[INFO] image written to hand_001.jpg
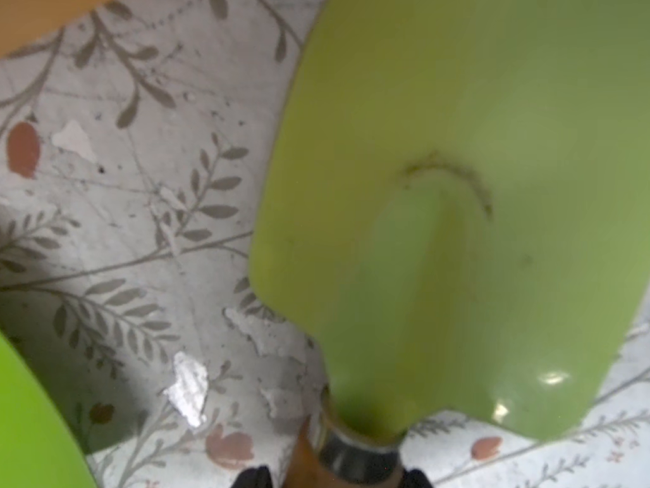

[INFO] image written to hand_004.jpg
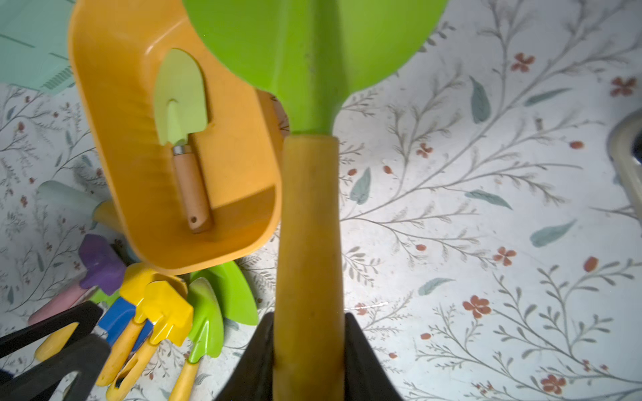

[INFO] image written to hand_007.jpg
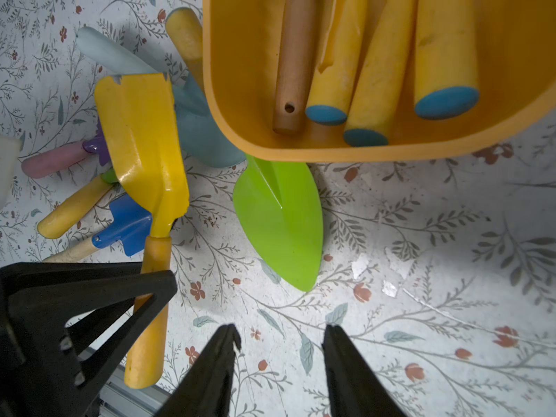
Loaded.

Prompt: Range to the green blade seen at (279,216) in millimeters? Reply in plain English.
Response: I'd estimate 189 millimeters.

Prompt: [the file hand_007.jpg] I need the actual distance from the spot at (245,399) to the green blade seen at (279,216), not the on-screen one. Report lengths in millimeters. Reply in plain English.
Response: approx 163 millimeters

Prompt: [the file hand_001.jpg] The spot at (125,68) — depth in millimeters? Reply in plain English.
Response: Close to 88 millimeters.

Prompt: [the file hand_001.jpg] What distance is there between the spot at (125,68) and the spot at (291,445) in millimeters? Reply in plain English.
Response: It's about 91 millimeters.

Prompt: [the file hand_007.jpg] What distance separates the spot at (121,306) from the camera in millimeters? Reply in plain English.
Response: 158 millimeters or so.

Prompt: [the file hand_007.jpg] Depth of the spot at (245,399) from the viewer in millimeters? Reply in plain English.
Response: It's 218 millimeters away.

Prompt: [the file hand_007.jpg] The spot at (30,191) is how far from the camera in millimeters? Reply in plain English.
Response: Roughly 358 millimeters from the viewpoint.

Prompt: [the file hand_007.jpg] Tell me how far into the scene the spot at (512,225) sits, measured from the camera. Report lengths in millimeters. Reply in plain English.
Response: I'd estimate 135 millimeters.

